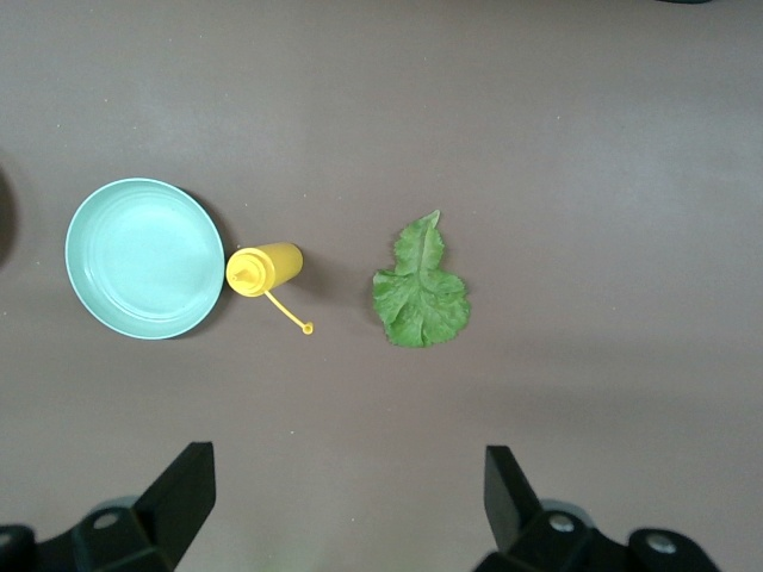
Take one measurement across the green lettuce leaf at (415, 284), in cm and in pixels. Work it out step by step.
Actual span ≈ 13.8 cm
Edges: (399, 238), (435, 342)
Apparent span = √((435 − 399)² + (342 − 238)²) = 110 px
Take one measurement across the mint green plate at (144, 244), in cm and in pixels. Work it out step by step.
Actual span ≈ 19.8 cm
Edges: (144, 179), (144, 339)
Apparent span = 339 − 179 = 160 px
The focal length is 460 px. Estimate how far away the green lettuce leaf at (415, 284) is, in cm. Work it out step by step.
Depth = focal length × actual span ÷ apparent span = 460 × 13.8 ÷ 110 = 57.7 cm
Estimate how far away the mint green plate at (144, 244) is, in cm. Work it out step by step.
Depth = focal length × actual span ÷ apparent span = 460 × 19.8 ÷ 160 = 56.9 cm
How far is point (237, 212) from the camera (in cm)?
57.4
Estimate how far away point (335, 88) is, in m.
0.547
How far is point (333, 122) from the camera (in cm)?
55.3
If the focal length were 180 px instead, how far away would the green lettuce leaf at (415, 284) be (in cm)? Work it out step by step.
Depth = focal length × actual span ÷ apparent span = 180 × 13.8 ÷ 110 = 22.6 cm
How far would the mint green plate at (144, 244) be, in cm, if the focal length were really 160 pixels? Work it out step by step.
Depth = focal length × actual span ÷ apparent span = 160 × 19.8 ÷ 160 = 19.8 cm
